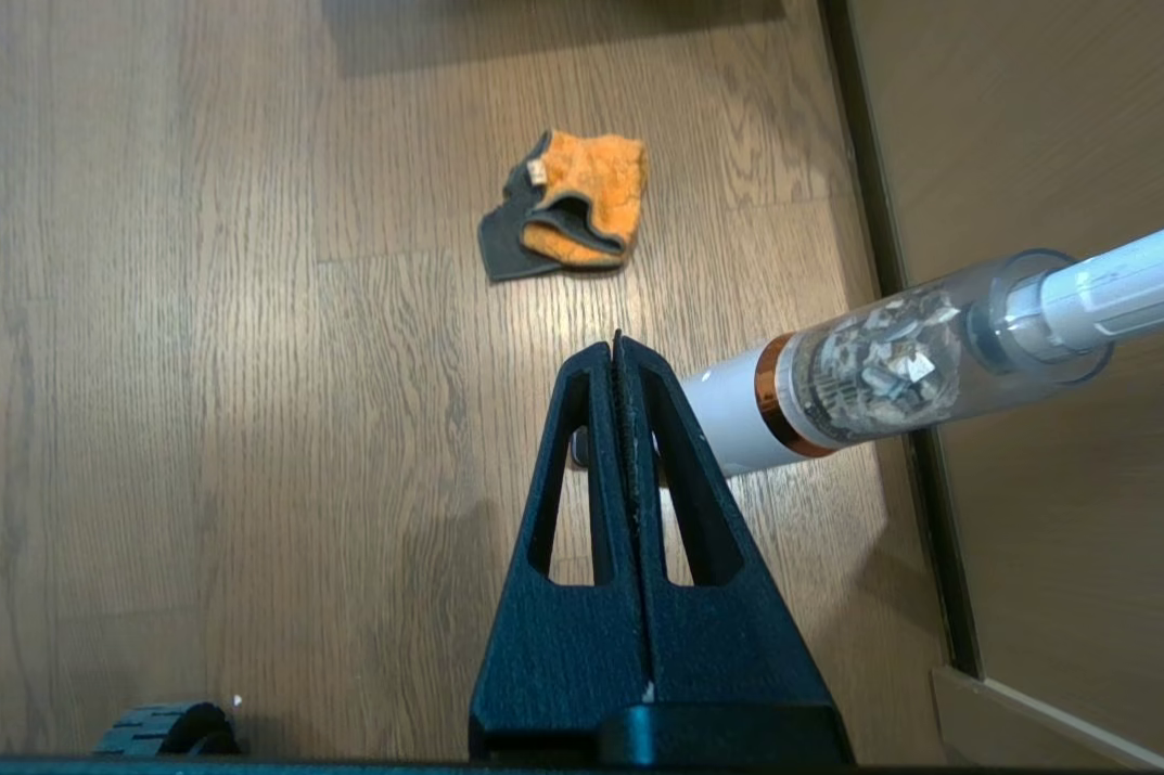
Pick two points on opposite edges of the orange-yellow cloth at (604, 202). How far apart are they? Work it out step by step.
True size ≈ 8.3 cm
Opposite edges: (544, 189), (640, 211)
Size in the image = √((640 - 544)² + (211 - 189)²) = 98 px
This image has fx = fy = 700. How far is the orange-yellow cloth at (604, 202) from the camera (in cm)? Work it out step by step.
Depth = focal length · true size / size in the image = 700 · 8.3 / 98 = 59.3 cm
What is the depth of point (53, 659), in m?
0.600
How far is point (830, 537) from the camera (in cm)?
59.1
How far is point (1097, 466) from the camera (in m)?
0.376
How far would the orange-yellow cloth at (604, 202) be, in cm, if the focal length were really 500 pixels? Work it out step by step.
Depth = focal length · true size / size in the image = 500 · 8.3 / 98 = 42.3 cm
